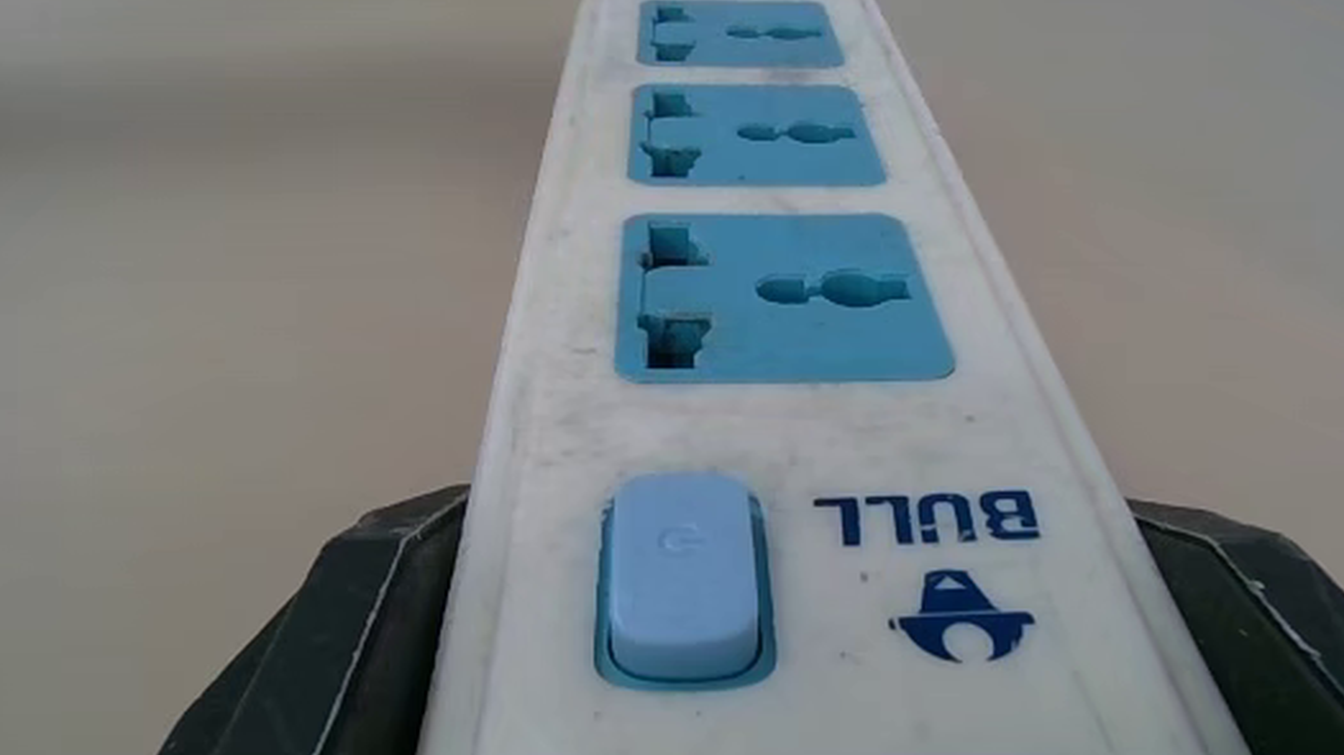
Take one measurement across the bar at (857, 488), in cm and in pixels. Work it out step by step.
Physical size ~ 5.3 cm
Edge pixels: (491, 415), (1146, 547)
Size in pixels = sqrt((1146 - 491)**2 + (547 - 415)**2) = 668 px
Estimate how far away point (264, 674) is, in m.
0.063
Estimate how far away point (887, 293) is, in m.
0.107
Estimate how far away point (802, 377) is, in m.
0.091
